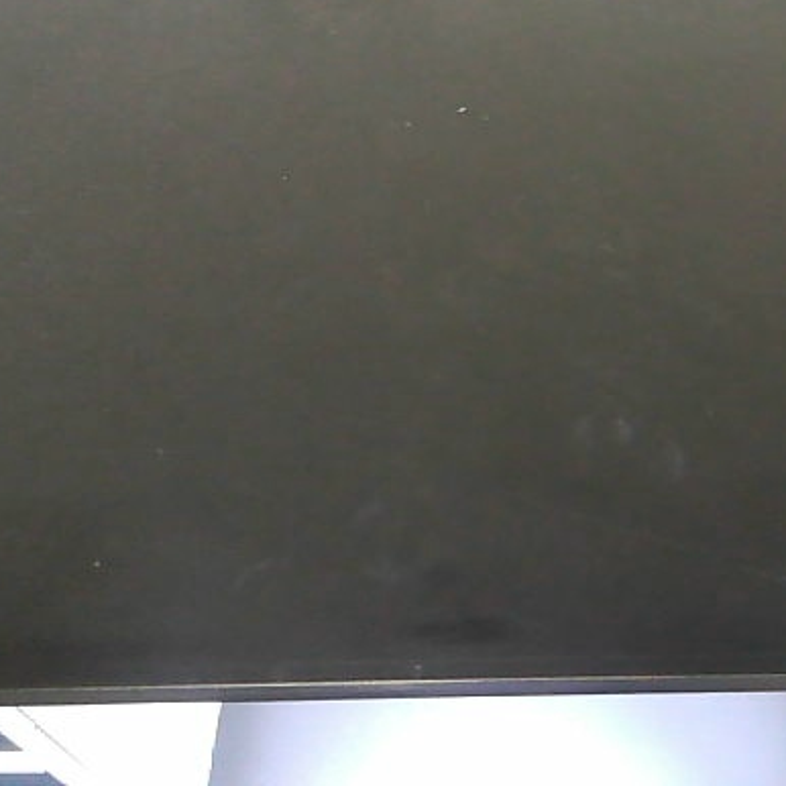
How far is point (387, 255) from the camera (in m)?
0.697
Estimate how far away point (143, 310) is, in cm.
66.1
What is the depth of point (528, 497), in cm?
57.2
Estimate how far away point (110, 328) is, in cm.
64.7
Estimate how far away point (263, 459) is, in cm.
58.6
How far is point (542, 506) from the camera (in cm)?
56.8
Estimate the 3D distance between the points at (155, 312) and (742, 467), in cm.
38.5
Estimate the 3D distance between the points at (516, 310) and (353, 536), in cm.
18.7
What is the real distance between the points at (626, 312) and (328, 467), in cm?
21.4
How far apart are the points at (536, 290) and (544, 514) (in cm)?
17.0
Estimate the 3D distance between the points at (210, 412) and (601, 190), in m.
0.315
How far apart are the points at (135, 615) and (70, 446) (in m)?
0.124
